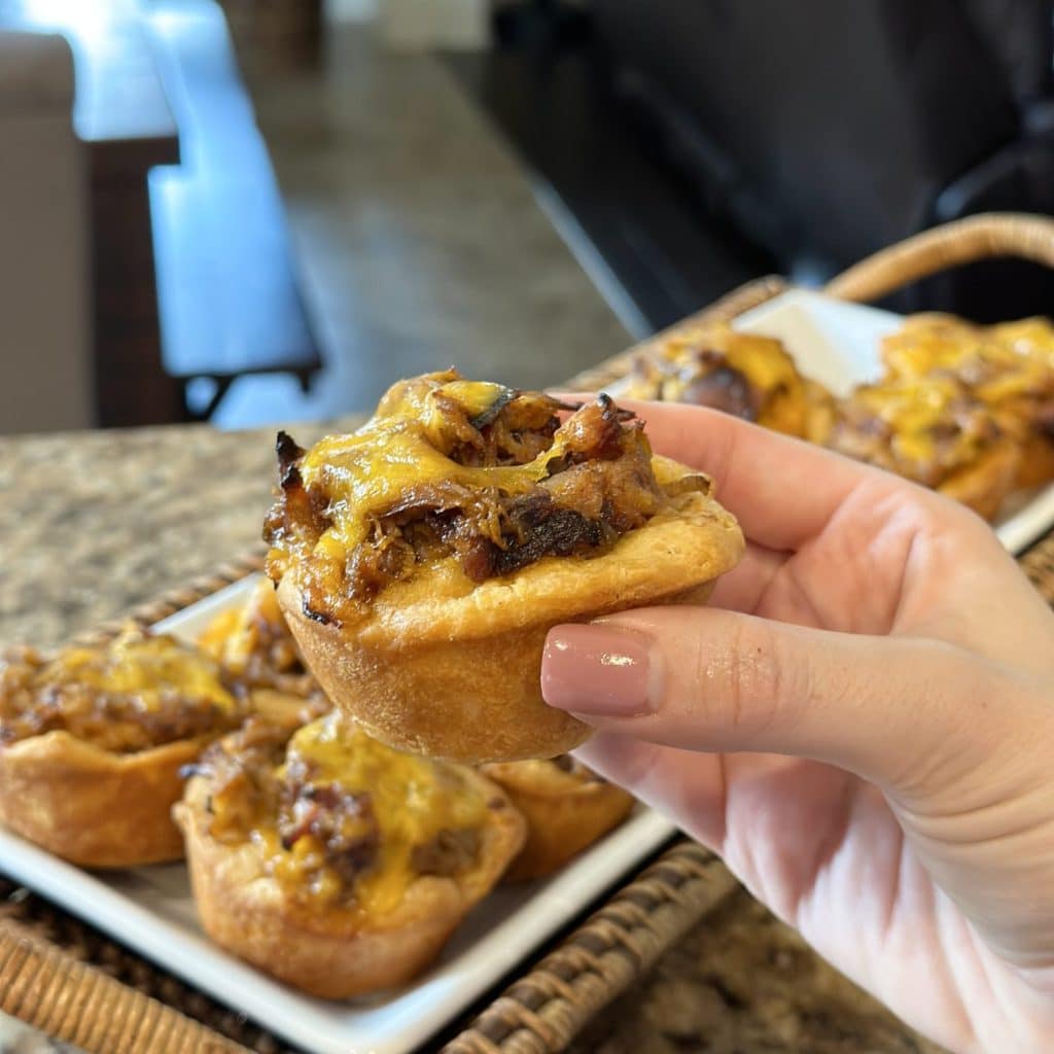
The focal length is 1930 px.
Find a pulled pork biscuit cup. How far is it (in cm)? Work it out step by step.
Position in the image: (480, 557)
Edge pixels: (286, 616), (707, 481)
Apparent size = √((707 − 286)² + (616 − 481)²) = 442 px
Actual size ≈ 6.2 cm
Distance = focal length × actual size ÷ apparent size = 1930 × 6.2 ÷ 442 = 27.1 cm
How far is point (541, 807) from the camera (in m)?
0.36
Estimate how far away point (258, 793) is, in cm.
35.3
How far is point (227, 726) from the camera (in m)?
0.37
